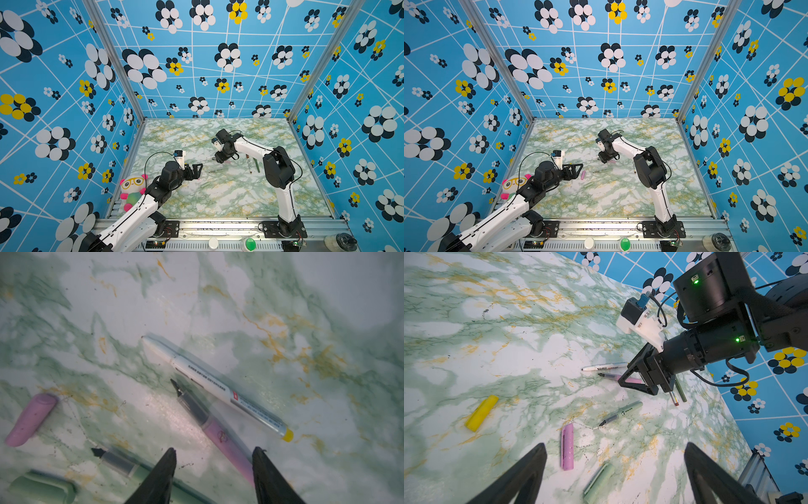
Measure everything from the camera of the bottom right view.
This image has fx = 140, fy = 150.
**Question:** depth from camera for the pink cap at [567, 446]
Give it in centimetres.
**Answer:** 20.5 centimetres

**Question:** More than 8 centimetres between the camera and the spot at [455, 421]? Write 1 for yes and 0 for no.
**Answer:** 1

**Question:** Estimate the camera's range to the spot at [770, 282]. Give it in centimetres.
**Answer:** 56.9 centimetres

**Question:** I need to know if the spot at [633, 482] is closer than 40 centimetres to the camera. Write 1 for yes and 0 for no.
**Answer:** 1

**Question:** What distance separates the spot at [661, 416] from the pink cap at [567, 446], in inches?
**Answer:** 9.3 inches

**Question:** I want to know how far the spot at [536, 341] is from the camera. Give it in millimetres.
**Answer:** 257 millimetres

